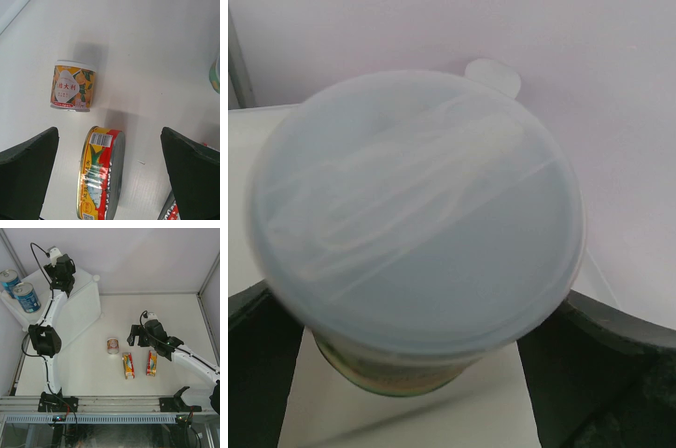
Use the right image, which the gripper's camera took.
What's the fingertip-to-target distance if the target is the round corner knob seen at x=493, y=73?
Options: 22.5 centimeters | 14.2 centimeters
14.2 centimeters
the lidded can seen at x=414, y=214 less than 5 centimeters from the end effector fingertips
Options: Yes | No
No
